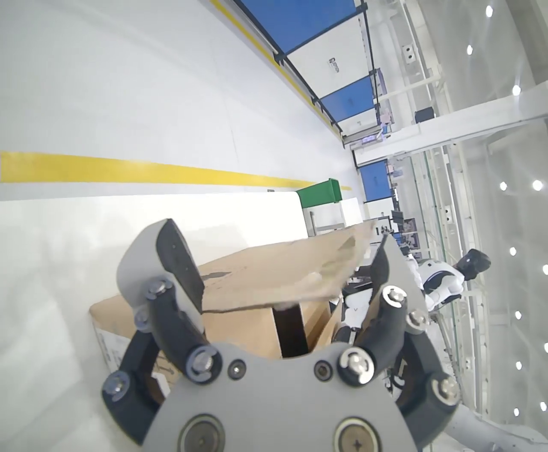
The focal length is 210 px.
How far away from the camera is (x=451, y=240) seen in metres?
5.220

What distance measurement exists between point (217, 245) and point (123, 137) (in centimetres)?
85.1

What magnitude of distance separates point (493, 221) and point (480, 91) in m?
2.923

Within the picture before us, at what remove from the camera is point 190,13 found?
4.313ft

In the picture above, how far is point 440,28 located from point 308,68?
12.653 feet

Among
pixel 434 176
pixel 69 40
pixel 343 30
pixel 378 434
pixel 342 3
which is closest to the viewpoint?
pixel 378 434

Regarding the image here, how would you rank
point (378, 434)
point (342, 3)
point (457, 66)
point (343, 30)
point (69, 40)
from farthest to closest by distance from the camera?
point (457, 66) → point (343, 30) → point (342, 3) → point (69, 40) → point (378, 434)

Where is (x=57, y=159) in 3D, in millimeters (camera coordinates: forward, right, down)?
(656, -772, -228)

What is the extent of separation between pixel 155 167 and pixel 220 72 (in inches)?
41.71

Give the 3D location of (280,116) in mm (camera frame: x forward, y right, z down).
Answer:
(2355, 10, -1275)

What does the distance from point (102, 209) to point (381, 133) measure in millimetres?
6121

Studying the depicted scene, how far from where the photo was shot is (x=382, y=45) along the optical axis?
169.16 inches

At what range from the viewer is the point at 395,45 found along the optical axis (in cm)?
428.4

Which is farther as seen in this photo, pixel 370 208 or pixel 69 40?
pixel 370 208

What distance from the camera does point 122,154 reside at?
84.9 cm

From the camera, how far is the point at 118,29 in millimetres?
883

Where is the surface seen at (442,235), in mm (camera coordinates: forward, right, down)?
(5334, 4341, 257)

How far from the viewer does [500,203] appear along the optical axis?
4.392 metres

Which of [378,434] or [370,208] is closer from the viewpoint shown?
[378,434]

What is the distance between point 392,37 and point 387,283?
6.335 meters

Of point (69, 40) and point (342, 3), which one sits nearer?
point (69, 40)

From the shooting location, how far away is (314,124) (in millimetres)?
3439

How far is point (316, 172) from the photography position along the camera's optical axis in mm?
3068
